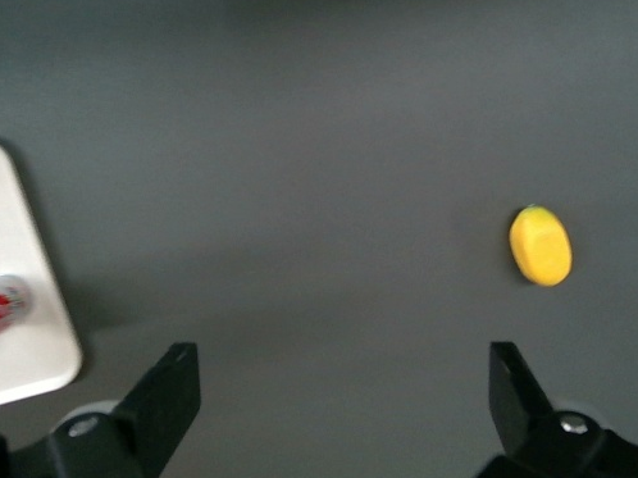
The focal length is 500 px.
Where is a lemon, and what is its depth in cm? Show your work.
Pixel: (539, 246)
Edges: (524, 208), (556, 285)
Size in the image = sqrt((556 - 524)**2 + (285 - 208)**2) = 83 px
Real size ~ 8.3 cm
Depth = focal length * real size / size in the image = 500 * 8.3 / 83 = 50.0 cm
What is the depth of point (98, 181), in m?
0.470
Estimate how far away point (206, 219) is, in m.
0.486
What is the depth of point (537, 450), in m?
0.087
